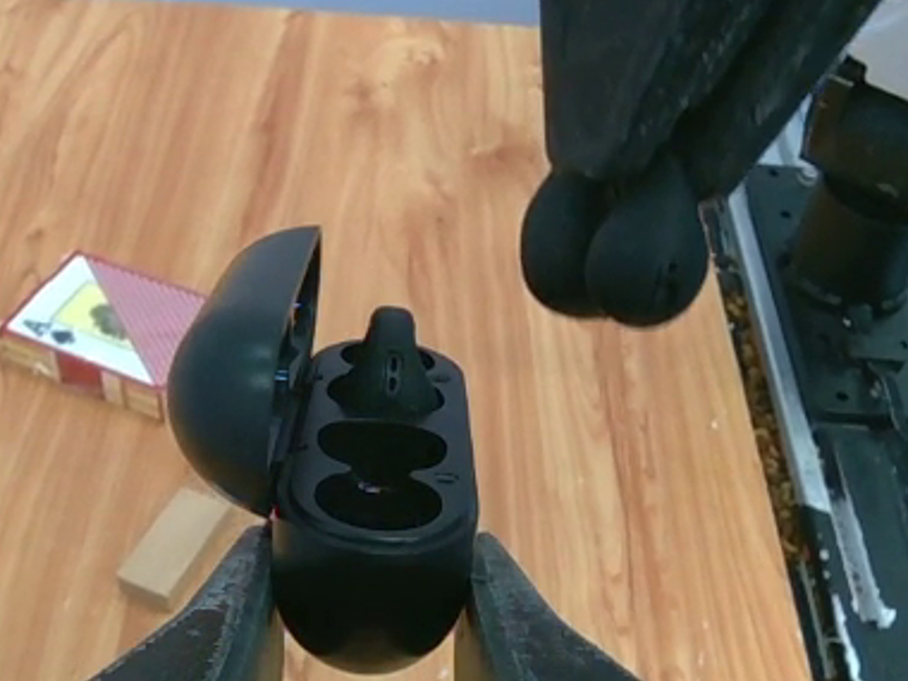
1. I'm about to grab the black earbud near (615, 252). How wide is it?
approx. 0.020 meters
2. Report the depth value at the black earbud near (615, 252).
approx. 0.104 meters
